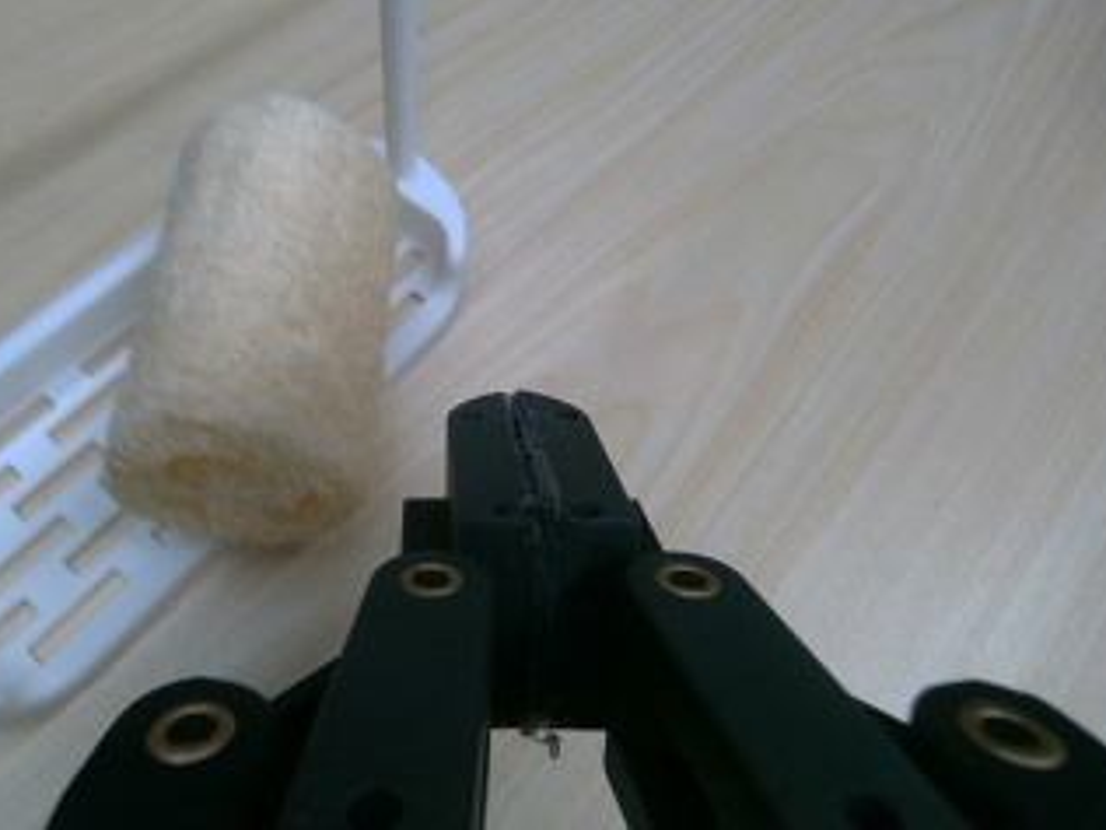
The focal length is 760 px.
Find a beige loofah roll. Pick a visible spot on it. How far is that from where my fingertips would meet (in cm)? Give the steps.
Where the fingertips would meet: at (509, 460), depth ≈ 11.4 cm
Beige loofah roll: at (246, 415), depth ≈ 12.8 cm
Ahead = object depth - fingertip depth = 12.8 - 11.4 = 1.4 cm
Right of the fingertips ≈ -4.3 cm
Down from the fingertips ≈ -0.7 cm
Total distance = √(ahead² + right² + down²) = √(1.4² + (-4.3)² + (-0.7)²) = 4.6 cm
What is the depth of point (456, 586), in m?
0.071
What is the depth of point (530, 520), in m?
0.079
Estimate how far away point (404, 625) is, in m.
0.065
